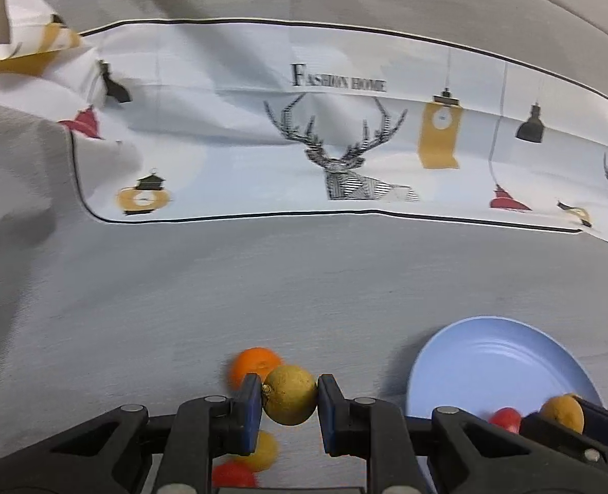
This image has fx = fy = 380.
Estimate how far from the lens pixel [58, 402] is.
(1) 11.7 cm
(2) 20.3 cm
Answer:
2
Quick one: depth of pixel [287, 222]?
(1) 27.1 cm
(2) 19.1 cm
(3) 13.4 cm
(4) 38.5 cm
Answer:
4
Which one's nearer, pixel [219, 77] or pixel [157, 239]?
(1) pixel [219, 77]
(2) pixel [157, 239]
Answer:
2
